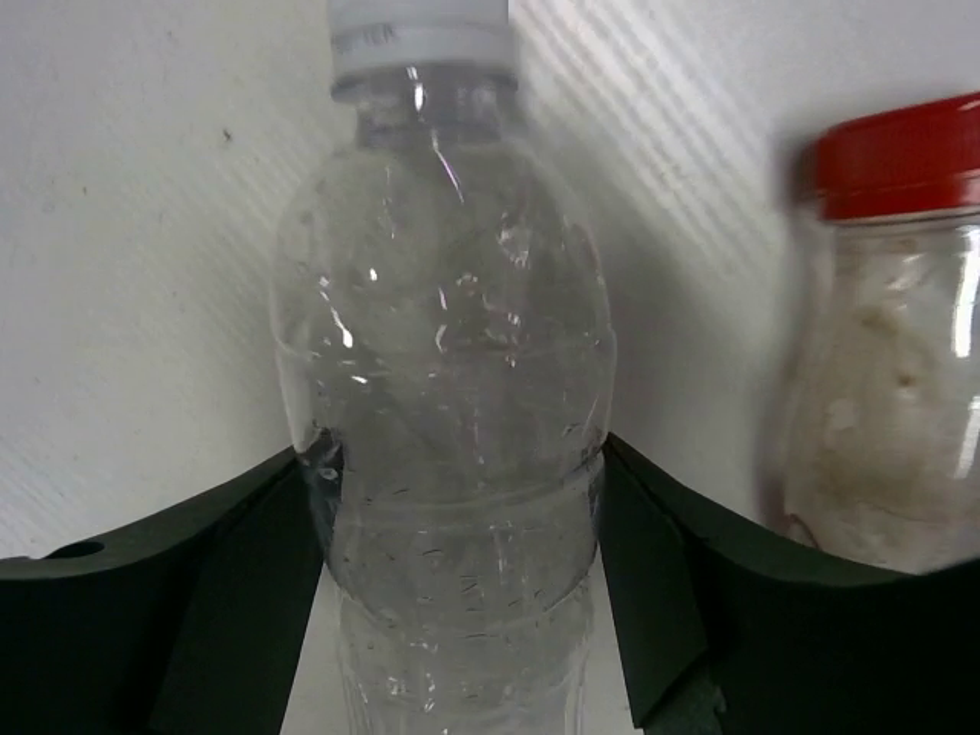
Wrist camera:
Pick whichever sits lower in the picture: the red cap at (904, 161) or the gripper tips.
The gripper tips
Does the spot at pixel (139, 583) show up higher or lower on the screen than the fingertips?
Lower
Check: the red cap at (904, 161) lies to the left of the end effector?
No
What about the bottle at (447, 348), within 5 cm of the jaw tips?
Yes
